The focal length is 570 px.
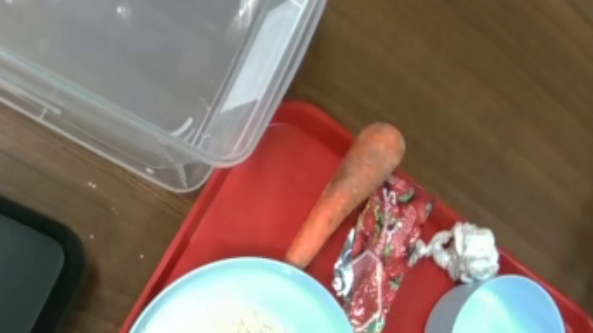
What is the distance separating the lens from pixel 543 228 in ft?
1.78

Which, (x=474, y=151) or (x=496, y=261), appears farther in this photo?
(x=474, y=151)

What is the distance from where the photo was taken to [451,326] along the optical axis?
0.43m

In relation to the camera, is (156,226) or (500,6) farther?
(500,6)

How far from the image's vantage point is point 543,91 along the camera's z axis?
56.0 centimetres

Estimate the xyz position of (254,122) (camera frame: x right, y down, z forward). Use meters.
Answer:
(-0.024, -0.024, 0.312)

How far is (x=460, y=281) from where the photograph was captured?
1.589ft

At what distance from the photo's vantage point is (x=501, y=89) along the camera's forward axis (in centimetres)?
53.8

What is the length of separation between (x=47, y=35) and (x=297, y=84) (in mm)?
186

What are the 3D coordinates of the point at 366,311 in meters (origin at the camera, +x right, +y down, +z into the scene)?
(0.053, 0.111, 0.434)

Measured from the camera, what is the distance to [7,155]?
0.34m

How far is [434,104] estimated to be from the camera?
502 mm

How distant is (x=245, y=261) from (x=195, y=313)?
5.0cm

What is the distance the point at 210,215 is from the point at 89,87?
121mm

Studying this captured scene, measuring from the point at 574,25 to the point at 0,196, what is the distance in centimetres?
54.3

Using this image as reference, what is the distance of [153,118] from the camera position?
15.31 inches

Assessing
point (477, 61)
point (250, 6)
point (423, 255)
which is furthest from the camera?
point (477, 61)

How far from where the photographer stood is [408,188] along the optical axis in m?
0.46

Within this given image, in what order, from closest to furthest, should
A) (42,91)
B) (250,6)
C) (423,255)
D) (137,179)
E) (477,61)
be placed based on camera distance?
(42,91) < (137,179) < (250,6) < (423,255) < (477,61)

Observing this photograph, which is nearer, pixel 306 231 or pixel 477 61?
pixel 306 231

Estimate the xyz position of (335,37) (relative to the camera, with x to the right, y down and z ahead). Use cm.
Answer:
(3.0, -10.3, 46.4)

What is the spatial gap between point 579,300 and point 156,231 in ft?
1.35

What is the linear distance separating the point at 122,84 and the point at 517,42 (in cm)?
37.0
